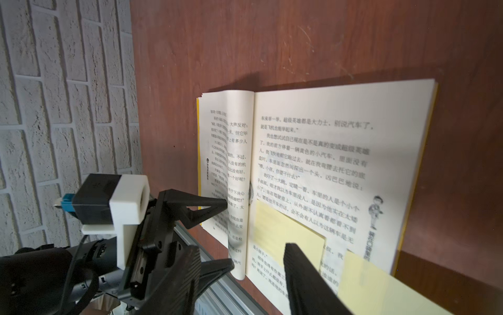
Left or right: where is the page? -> right
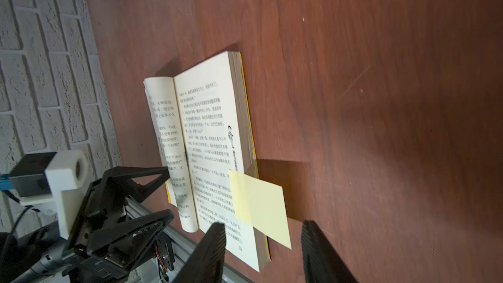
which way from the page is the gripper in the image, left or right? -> right
